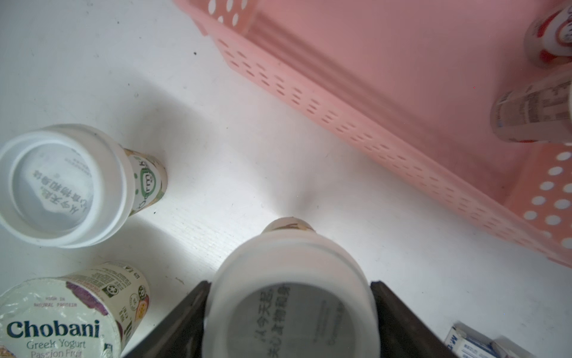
fingertip plane to the pink basket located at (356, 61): 15.9cm.
sideways and up-down end effector shift to the Chobani cup located at (76, 315): 14.9cm to the left and 5.6cm down.
required vertical TCP shift to the pink basket, wrist frame: 9.5cm up.
the Chobani cup located at (76, 315) distance from lens: 14.2cm.
the pink basket left or right of hand: Right.
